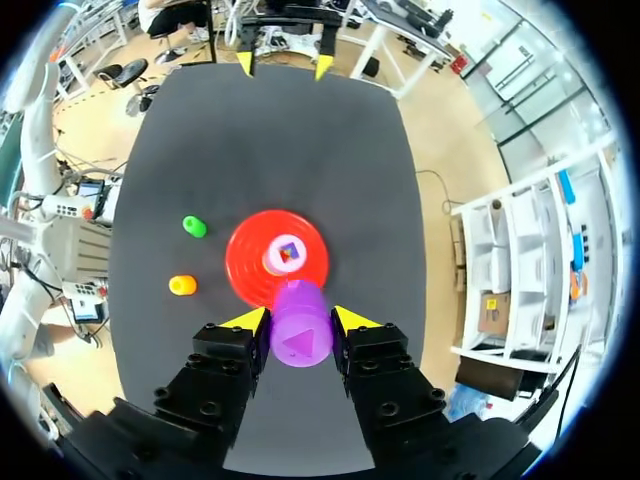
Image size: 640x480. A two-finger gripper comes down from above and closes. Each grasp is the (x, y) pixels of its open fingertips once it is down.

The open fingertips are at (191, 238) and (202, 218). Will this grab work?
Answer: Yes

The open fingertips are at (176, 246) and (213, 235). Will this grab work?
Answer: No

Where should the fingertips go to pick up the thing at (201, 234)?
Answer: [[189, 239], [204, 216]]

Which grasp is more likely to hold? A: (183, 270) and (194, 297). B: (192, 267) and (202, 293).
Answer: A

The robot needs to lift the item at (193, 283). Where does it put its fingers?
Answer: [[182, 270], [187, 300]]

